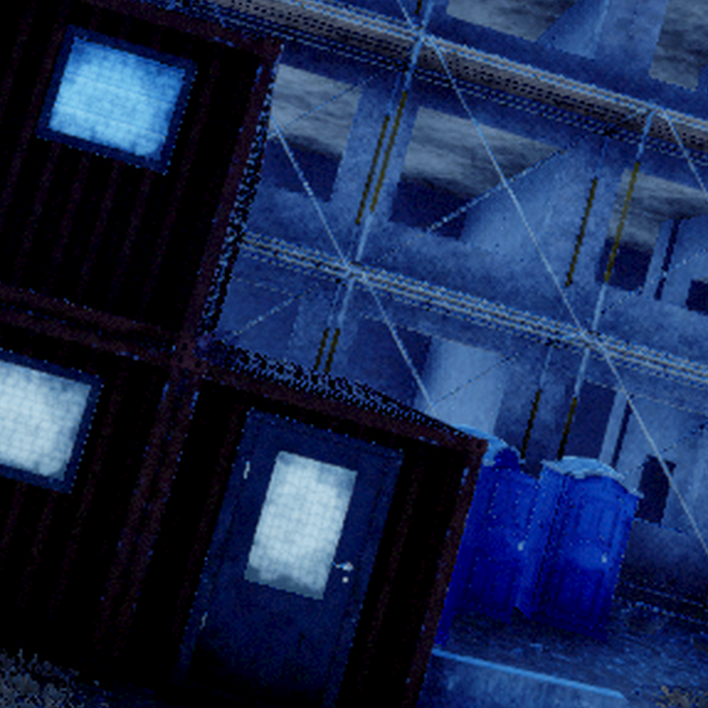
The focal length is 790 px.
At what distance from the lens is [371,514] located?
6.44 m

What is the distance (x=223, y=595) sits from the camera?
6287 mm

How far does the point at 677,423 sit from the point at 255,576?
1339 centimetres

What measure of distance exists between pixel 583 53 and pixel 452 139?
3.18 m

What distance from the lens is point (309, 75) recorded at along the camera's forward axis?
14.2m

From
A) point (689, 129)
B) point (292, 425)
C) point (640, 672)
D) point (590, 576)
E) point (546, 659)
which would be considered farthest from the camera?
point (689, 129)

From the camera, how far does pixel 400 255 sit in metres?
14.5

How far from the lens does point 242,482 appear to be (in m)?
6.27

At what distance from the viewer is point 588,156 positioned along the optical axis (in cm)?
1495

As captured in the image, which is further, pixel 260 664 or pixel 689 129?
pixel 689 129

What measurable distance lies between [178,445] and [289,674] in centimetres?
200

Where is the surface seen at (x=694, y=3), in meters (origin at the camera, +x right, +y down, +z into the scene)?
(7.19, -7.57, 17.10)

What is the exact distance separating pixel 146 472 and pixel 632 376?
11.4 m

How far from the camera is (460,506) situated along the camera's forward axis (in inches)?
255

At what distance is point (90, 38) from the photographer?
591cm

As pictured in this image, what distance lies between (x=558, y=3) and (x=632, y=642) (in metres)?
13.8

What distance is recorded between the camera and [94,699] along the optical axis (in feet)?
19.4

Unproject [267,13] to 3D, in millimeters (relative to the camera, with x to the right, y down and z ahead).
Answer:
(-1551, -6004, 13301)

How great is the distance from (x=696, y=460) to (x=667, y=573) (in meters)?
2.17

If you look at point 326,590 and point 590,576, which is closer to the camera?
point 326,590

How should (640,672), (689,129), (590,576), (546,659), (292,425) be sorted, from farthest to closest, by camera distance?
(689,129)
(590,576)
(640,672)
(546,659)
(292,425)

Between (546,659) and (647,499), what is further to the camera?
(647,499)

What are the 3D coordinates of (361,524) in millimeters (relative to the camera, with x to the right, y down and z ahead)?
(21, 1318, 6428)
